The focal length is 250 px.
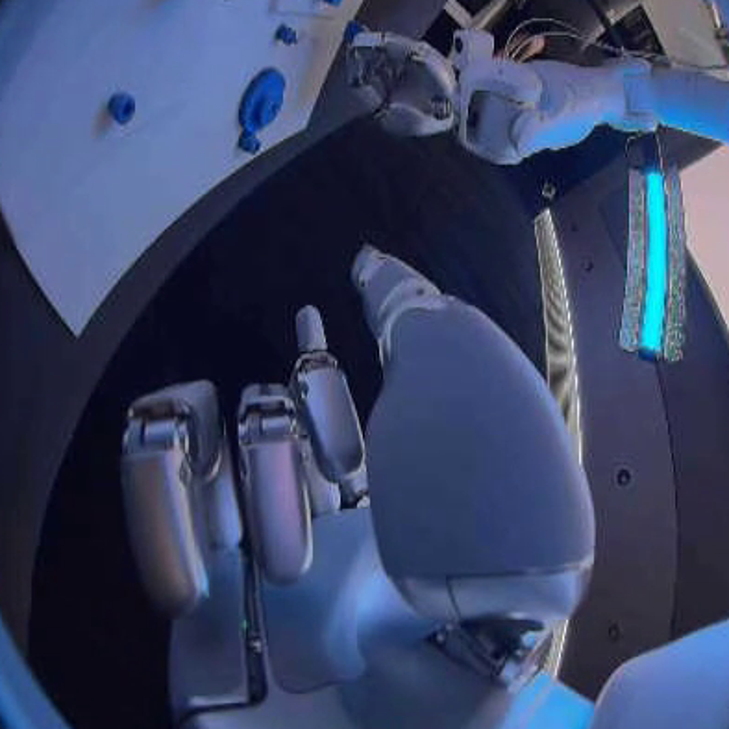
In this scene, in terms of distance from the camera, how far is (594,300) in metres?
1.48

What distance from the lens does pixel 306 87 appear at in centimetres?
25.2

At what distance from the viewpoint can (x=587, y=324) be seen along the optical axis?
148.9 cm

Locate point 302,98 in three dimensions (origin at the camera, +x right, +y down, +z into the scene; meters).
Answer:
(-0.092, -0.295, 0.266)

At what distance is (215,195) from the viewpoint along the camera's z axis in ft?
0.88

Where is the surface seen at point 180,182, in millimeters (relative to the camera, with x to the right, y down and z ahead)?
(-177, -136, 175)

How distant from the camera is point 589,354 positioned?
4.610ft

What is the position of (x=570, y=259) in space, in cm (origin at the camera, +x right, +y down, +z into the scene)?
(198.7, -81.1, 181.4)

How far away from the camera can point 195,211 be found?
0.811 feet

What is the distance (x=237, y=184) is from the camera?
0.984 ft

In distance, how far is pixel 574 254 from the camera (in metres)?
1.79

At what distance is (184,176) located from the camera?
17.5cm
